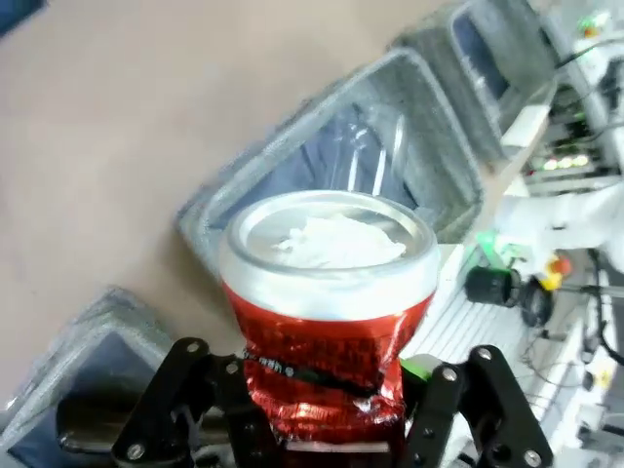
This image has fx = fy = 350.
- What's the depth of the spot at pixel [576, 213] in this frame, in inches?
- 19.3 inches from the camera.
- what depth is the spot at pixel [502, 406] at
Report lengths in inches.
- The depth is 3.2 inches.
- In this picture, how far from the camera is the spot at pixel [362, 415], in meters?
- Its depth is about 0.090 meters.
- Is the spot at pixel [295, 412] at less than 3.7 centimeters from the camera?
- No.
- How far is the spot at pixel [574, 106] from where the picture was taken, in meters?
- Depth: 0.847 meters.
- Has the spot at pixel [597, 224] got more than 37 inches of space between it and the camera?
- No.
